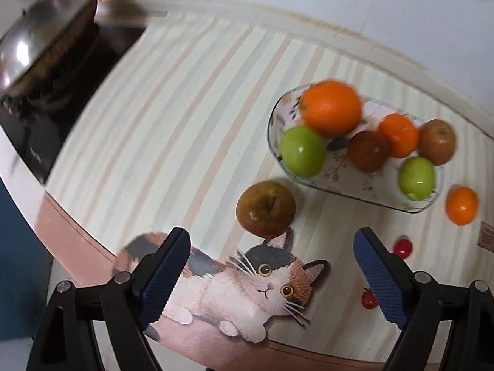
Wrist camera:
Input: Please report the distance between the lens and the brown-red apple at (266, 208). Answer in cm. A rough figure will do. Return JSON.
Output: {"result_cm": 24}
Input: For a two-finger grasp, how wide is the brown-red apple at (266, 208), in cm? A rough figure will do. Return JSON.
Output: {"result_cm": 6}
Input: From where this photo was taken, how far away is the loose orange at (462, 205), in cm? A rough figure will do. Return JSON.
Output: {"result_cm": 26}
